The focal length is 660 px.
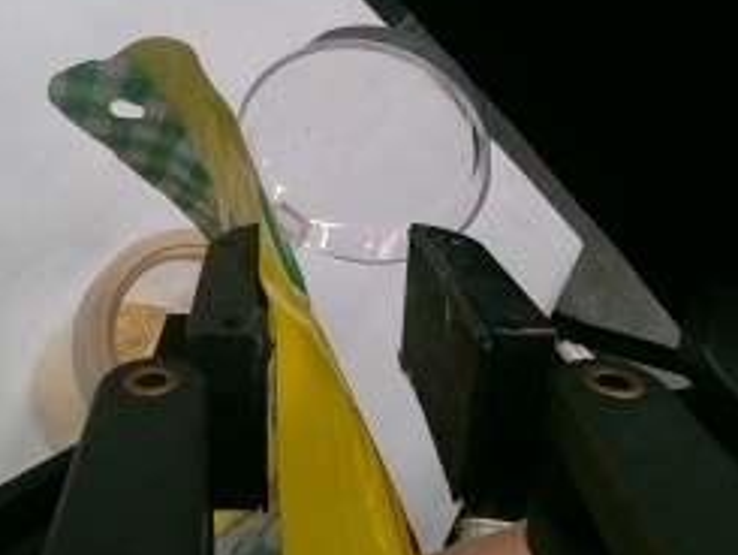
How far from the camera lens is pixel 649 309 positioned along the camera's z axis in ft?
5.204

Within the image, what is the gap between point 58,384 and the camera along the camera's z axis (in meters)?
0.262

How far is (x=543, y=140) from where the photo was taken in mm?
1224

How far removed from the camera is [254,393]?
7.7cm

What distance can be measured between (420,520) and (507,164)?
26.3cm

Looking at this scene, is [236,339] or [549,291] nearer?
[236,339]

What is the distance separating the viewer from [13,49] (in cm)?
29.7

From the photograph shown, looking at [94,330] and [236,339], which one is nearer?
[236,339]

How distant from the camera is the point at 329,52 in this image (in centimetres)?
18.2

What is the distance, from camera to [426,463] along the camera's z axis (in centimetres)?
36.6

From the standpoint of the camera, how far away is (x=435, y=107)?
0.625ft

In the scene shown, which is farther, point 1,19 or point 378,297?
point 378,297

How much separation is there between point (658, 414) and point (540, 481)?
0.056 feet

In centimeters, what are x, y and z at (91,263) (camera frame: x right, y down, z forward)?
(-12.8, -0.6, 28.8)

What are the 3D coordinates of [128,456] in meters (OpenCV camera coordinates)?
(-0.022, 0.017, 0.058)

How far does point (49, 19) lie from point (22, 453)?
21.6 cm

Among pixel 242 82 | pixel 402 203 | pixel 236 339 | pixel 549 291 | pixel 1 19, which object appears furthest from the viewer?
pixel 549 291

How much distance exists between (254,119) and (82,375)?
0.095 metres

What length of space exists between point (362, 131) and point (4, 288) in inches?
6.72

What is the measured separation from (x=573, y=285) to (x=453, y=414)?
1.557m

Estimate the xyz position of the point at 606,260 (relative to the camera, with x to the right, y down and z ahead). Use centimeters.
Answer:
(54.0, -3.8, 159.7)

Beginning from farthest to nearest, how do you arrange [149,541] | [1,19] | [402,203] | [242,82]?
[242,82], [1,19], [402,203], [149,541]

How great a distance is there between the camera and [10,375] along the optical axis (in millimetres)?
252
